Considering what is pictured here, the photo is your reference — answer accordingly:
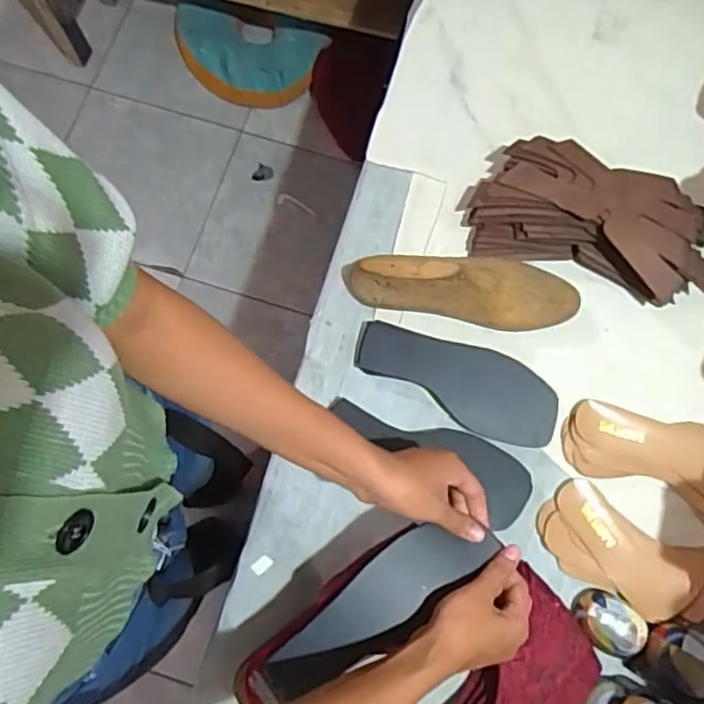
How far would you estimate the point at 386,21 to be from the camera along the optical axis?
1422 millimetres

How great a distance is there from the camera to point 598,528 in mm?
643

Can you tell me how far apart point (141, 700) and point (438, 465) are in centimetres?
105.6

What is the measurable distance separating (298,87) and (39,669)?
1.480 metres

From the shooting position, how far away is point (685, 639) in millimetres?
581

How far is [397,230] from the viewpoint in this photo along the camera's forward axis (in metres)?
0.715

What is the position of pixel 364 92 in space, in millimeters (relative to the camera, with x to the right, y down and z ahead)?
(29, -604, 1501)

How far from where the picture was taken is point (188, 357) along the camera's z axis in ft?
1.451

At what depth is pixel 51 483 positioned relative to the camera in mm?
283

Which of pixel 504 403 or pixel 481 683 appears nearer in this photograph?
pixel 481 683

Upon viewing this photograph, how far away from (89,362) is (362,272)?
15.08 inches

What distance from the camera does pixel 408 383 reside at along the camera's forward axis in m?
0.678

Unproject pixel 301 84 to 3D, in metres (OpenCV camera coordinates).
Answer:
(-0.120, -0.638, 1.538)

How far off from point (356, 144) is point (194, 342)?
3.995ft

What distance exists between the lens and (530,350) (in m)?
0.692

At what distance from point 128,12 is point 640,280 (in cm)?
141.5

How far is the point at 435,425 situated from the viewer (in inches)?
26.33

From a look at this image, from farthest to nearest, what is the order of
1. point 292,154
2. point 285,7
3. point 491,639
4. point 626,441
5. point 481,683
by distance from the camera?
point 292,154 → point 285,7 → point 626,441 → point 481,683 → point 491,639

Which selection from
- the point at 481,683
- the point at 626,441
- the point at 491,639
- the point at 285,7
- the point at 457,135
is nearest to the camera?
the point at 491,639

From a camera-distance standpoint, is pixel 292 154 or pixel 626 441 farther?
pixel 292 154

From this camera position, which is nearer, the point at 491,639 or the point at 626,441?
the point at 491,639

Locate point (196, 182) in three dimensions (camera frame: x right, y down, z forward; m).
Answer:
(-0.371, -0.402, 1.537)

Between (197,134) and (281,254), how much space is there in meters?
0.367
